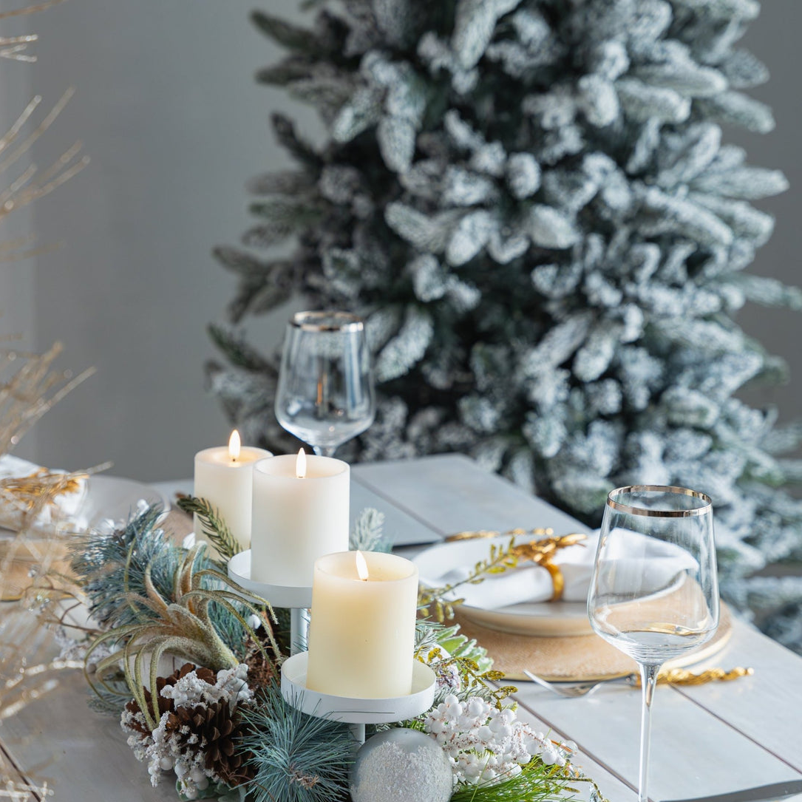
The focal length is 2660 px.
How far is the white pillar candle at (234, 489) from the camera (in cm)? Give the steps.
Edge pixels: (265, 450), (241, 549)
True span ≈ 8.0 cm
Span in pixels = √((265 − 241)² + (549 − 450)²) = 102 px
Distance = focal length × true span / span in pixels = 2660 × 8.0 / 102 = 208.6 cm
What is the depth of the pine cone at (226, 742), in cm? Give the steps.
Edge pixels: (213, 704), (232, 786)
True span ≈ 6.1 cm
Span in pixels = √((232 − 213)² + (786 − 704)²) = 84 px
Distance = focal length × true span / span in pixels = 2660 × 6.1 / 84 = 193.2 cm
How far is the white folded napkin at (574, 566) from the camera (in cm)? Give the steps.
Edge pixels: (427, 583), (693, 559)
True span ≈ 23.0 cm
Span in pixels = √((693 − 427)² + (583 − 559)²) = 267 px
Distance = focal length × true span / span in pixels = 2660 × 23.0 / 267 = 229.1 cm
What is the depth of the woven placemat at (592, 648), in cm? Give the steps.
Edge pixels: (461, 631), (732, 630)
True span ≈ 22.4 cm
Span in pixels = √((732 − 461)² + (631 − 630)²) = 271 px
Distance = focal length × true span / span in pixels = 2660 × 22.4 / 271 = 219.9 cm
